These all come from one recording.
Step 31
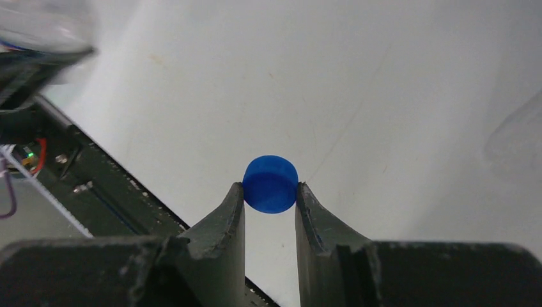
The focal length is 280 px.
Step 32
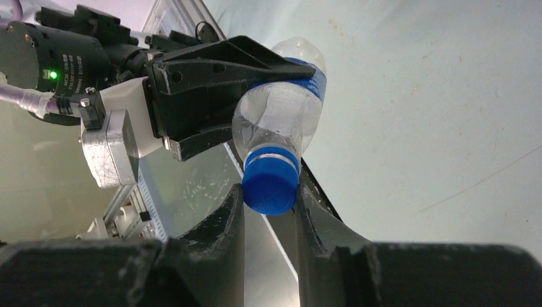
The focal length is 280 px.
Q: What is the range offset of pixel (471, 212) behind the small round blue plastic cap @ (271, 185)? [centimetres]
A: around 17.6 centimeters
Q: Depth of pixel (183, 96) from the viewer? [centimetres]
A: around 21.8 centimeters
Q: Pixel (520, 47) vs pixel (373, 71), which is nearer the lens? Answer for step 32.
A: pixel (520, 47)
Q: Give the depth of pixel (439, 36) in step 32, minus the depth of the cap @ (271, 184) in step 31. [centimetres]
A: 18.7 centimeters
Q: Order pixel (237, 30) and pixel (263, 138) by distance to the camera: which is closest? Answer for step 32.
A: pixel (263, 138)
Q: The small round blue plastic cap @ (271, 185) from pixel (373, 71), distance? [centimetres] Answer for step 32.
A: around 30.0 centimeters
